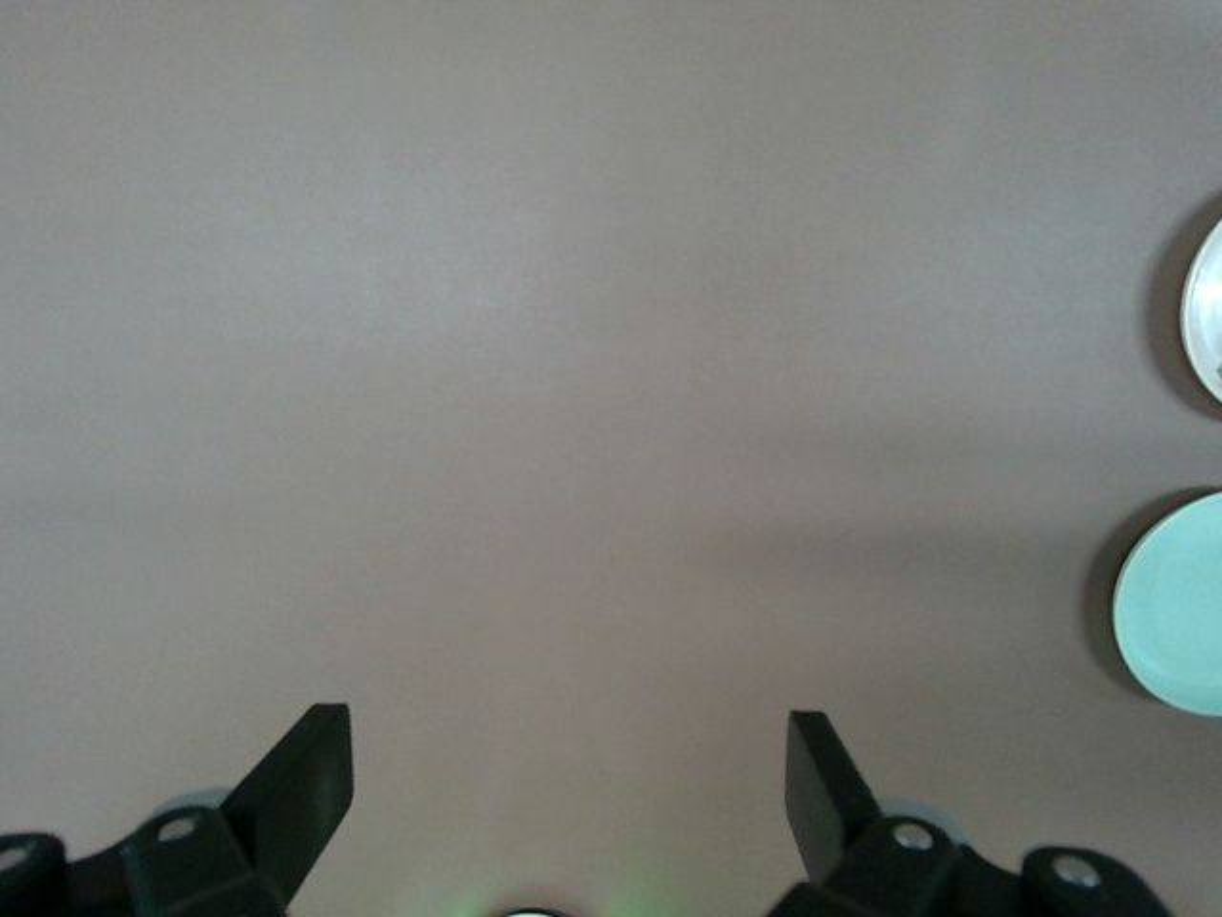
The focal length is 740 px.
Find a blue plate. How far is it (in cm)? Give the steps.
Location: (1169, 587)
Opposite edges: (1167, 516), (1167, 702)
Apparent span = 702 - 516 = 186 px
Actual span ~ 16.4 cm
Distance = focal length * actual span / apparent span = 740 * 16.4 / 186 = 65.2 cm
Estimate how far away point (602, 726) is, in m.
0.675
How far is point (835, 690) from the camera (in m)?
0.661
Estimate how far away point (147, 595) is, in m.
0.668
